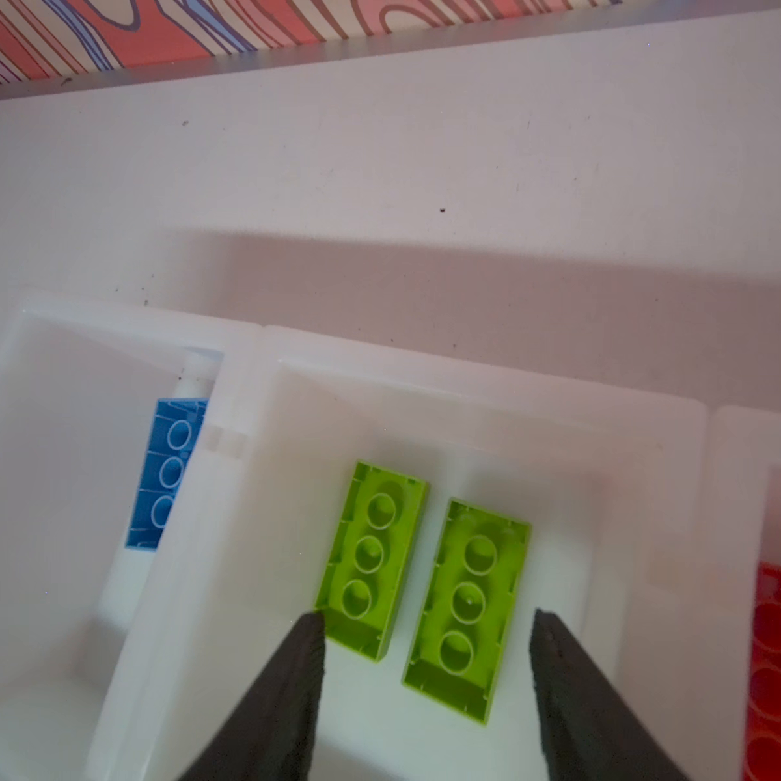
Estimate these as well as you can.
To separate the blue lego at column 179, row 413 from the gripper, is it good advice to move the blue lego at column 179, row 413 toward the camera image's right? no
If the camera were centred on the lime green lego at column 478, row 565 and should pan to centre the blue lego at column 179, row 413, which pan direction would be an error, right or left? right
